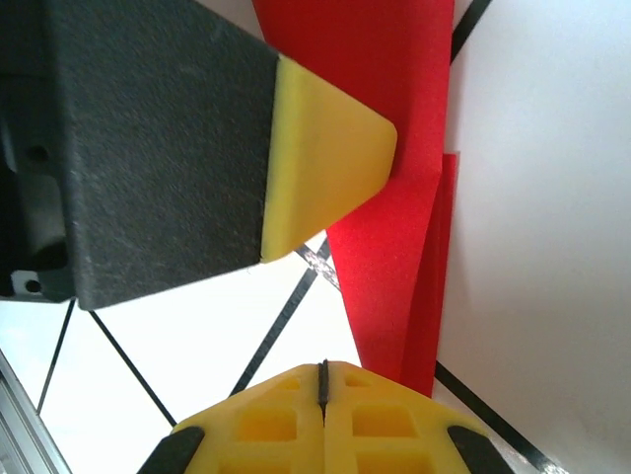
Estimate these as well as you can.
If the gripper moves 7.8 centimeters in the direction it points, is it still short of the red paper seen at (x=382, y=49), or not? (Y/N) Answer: N.
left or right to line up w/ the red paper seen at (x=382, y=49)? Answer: Easy: right.
